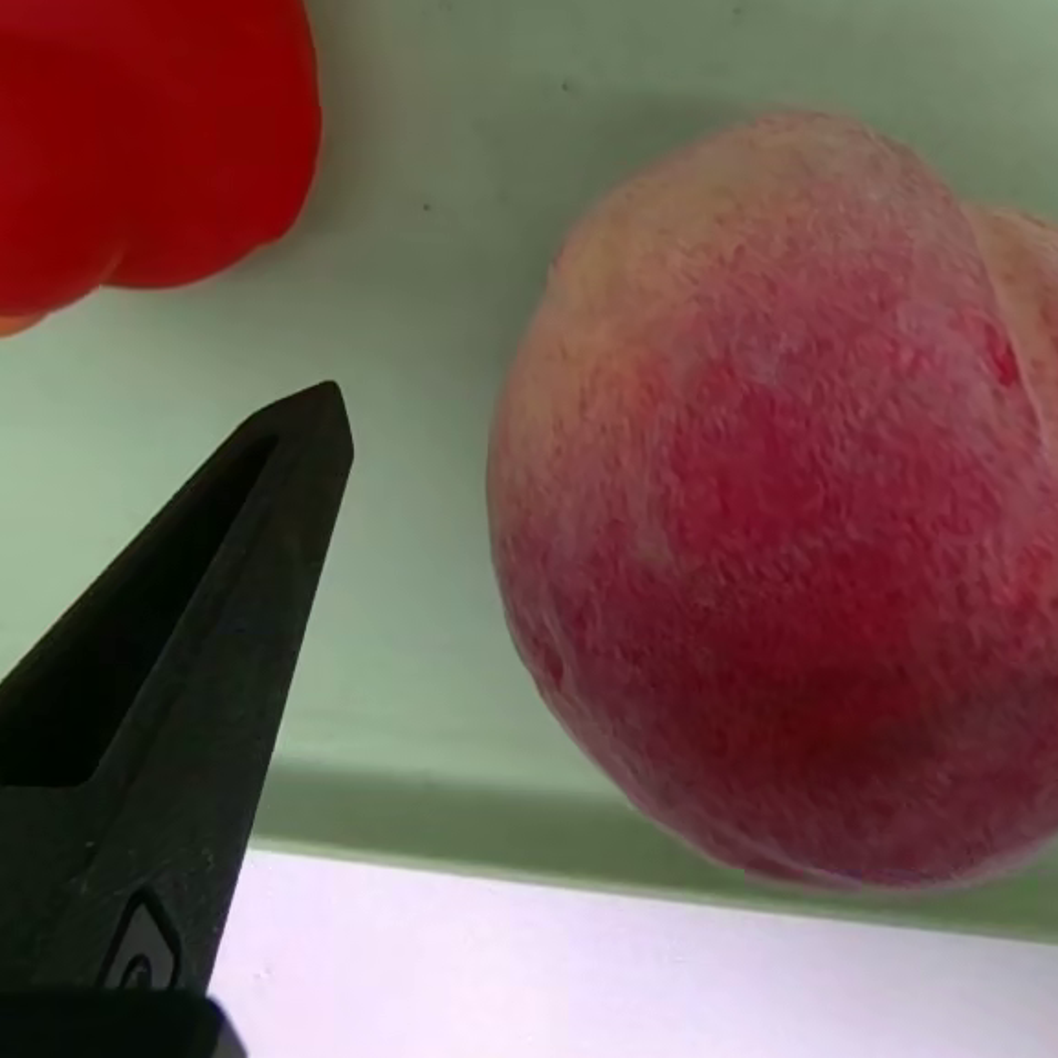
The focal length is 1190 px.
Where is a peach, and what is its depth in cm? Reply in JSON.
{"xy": [860, 475], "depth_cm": 8.0}
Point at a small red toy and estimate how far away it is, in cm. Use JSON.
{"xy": [77, 127], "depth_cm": 11.3}
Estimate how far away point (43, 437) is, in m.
0.17
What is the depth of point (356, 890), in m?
0.20
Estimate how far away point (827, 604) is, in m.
0.08
